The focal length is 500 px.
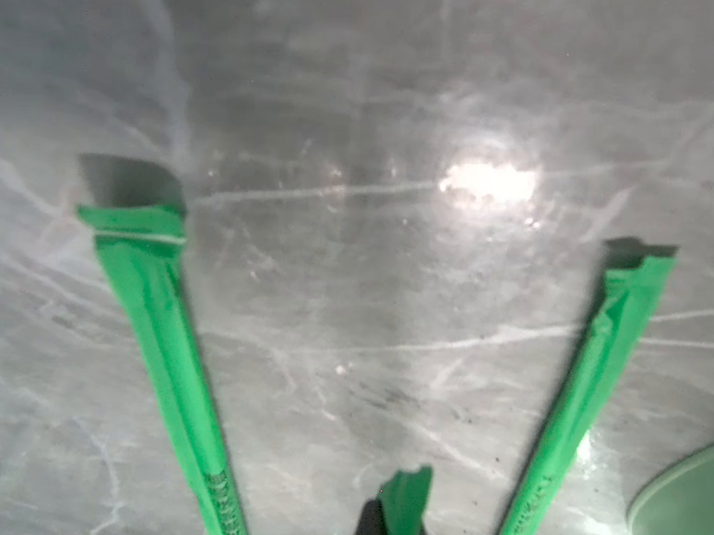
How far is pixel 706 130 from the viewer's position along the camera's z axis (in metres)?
0.06

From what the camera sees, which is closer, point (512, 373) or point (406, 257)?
point (406, 257)

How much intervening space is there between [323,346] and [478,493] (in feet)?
0.25

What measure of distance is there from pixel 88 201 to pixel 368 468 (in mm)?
93

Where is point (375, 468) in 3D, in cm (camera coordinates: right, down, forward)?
(0.5, 5.0, 13.6)

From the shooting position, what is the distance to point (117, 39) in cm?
6.2

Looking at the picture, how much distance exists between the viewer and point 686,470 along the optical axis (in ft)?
0.41

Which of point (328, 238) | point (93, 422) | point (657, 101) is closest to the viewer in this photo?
point (657, 101)

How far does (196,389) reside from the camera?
10.9cm

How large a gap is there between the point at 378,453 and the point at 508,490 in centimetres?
4.2

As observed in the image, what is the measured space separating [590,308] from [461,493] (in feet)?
0.26

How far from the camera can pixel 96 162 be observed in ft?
0.24

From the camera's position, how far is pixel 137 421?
12.6 centimetres

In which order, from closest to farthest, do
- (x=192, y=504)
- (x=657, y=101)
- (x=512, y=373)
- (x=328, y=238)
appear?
(x=657, y=101) → (x=328, y=238) → (x=512, y=373) → (x=192, y=504)

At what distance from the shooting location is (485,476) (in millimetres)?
136

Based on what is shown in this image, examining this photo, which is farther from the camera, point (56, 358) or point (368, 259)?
point (56, 358)

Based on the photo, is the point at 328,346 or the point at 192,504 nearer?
the point at 328,346

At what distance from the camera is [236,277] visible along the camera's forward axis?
3.52 inches

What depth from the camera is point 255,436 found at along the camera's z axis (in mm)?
128

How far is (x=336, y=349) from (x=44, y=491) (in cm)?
11.1

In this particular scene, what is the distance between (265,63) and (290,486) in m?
0.12

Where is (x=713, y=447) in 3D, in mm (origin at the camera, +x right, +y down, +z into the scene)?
(89, 42, 120)

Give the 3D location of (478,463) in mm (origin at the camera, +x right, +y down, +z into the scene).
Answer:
(32, 48, 132)
